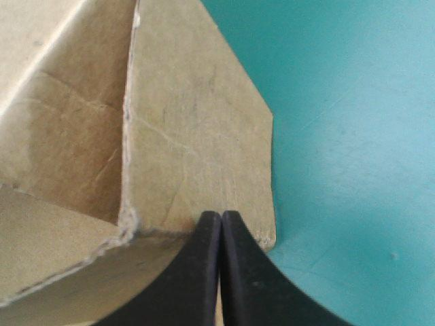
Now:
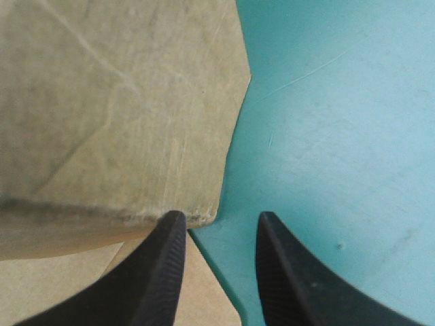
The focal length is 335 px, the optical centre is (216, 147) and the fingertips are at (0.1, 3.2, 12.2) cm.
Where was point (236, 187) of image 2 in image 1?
[288, 216]
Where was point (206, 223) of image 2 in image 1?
[269, 245]
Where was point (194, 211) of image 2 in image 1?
[255, 235]
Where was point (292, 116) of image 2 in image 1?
[323, 146]
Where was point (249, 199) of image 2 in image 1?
[302, 225]
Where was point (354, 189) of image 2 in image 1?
[393, 201]
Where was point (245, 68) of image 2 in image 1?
[265, 111]
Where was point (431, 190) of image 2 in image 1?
out of view
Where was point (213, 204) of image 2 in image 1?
[270, 228]
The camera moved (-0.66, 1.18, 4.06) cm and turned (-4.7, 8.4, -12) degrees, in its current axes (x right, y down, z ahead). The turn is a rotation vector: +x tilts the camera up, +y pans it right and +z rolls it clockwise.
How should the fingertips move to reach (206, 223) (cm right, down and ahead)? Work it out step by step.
Same point in image 1: (269, 245)
Lens distortion: small
Corrected for the turn = (269, 245) rotated by (4.7, -8.4, 12) degrees = (201, 219)
Parallax in x = 201 - 206 = -5 px, too small to triangulate
Depth ≈ 20.8 cm
Right of the camera = (x - centre x) × depth / focal length = (206 - 216) × 20.8 / 335 = -0.6 cm
Down from the camera = (y - centre y) × depth / focal length = (223 - 147) × 20.8 / 335 = 4.7 cm
From the fingertips = (right, down, depth) - fingertips = (-0.6, 4.7, 20.8) - (0.1, 3.2, 12.2) = (-0.7, 1.5, 8.6) cm
Between the fingers? no
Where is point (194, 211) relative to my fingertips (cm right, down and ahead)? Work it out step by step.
Same point in image 1: (255, 235)
Lens distortion: small
Corrected for the turn = (255, 235) rotated by (4.7, -8.4, 12) degrees = (190, 207)
Parallax in x = 190 - 194 = -4 px, too small to triangulate
Depth ≈ 18.0 cm
Right of the camera = (x - centre x) × depth / focal length = (194 - 216) × 18.0 / 335 = -1.2 cm
Down from the camera = (y - centre y) × depth / focal length = (211 - 147) × 18.0 / 335 = 3.4 cm
From the fingertips = (right, down, depth) - fingertips = (-1.2, 3.4, 18.0) - (0.1, 3.2, 12.2) = (-1.3, 0.2, 5.8) cm
Between the fingers? no
